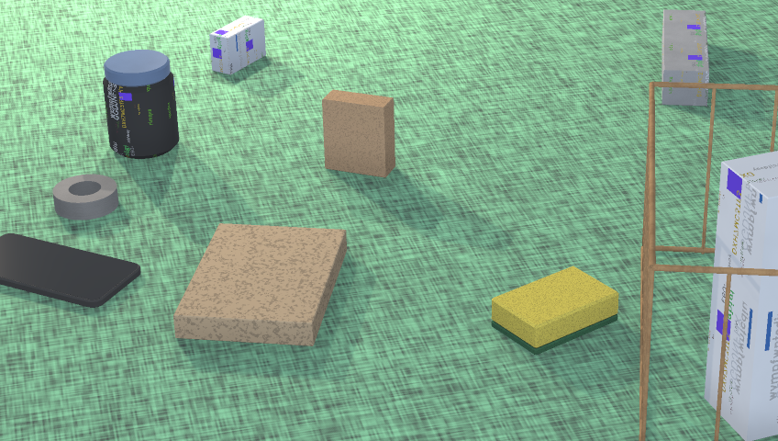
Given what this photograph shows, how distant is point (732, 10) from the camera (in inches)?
84.28

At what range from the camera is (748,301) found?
1290 mm

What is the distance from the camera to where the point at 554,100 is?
1.913 metres

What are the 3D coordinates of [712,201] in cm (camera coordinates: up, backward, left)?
(1.8, -169.0, -31.6)

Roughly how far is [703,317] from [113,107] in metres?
0.656

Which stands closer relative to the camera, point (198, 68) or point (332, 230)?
point (332, 230)

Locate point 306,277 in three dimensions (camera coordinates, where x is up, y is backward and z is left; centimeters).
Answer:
(-5.1, -152.9, 7.3)

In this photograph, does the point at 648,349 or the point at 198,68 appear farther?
the point at 198,68

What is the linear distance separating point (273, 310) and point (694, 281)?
15.01 inches

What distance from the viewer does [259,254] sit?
1.570 meters

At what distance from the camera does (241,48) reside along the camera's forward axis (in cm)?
200.3

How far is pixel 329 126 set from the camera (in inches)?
68.87

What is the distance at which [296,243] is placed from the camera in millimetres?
1585

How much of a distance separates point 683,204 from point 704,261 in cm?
11.4

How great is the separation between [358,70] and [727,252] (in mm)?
779

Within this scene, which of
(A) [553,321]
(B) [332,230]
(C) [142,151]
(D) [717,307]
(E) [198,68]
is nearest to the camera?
(D) [717,307]

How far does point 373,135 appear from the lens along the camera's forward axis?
173.5cm

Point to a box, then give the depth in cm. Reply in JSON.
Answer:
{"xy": [684, 56], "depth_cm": 190.8}
